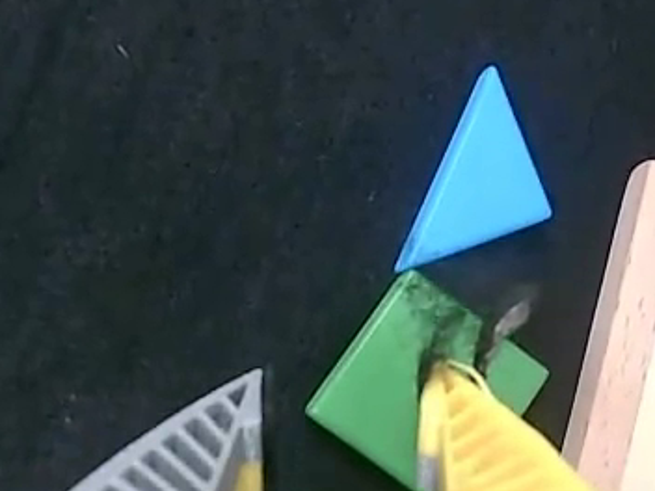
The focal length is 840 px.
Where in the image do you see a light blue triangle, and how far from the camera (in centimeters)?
(482,177), 16.7 centimeters

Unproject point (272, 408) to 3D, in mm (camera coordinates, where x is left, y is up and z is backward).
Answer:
(11, -31, -162)

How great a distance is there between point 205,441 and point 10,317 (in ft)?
0.198

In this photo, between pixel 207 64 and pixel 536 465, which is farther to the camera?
pixel 207 64

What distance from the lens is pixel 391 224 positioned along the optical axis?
0.558 feet

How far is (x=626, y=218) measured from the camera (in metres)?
0.177

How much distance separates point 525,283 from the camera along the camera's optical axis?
0.568ft

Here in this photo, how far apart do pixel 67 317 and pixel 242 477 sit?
59 mm

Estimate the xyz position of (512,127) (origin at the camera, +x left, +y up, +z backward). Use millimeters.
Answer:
(-37, 23, -169)

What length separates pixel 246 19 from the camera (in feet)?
0.564

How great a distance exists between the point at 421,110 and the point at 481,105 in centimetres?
1.2

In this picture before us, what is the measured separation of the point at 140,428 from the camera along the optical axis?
15.8 centimetres

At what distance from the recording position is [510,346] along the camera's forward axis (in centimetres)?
16.3

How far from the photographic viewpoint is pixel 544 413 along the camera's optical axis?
0.171m

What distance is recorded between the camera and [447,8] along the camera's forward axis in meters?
0.178

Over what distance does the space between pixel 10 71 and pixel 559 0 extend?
0.113 m

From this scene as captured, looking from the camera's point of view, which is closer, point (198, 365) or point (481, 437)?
point (481, 437)
